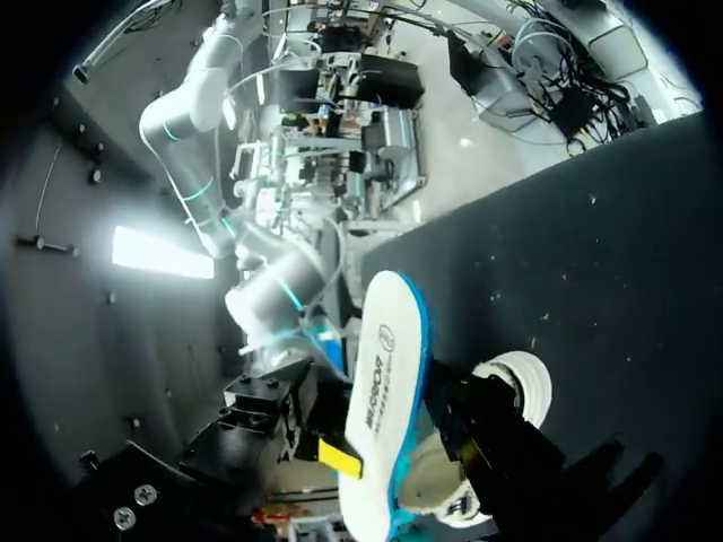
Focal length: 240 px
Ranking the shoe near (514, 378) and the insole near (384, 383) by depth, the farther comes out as the shoe.
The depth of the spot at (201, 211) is 45.6 cm.
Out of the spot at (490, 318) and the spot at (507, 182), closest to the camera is the spot at (490, 318).
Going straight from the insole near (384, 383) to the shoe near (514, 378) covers 11.5 cm.
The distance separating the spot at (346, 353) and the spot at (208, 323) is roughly 462.0 cm.
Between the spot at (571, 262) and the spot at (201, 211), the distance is 67.0 cm.
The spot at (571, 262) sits 13.6 cm from the camera.
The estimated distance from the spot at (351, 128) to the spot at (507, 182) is 194.4 cm.
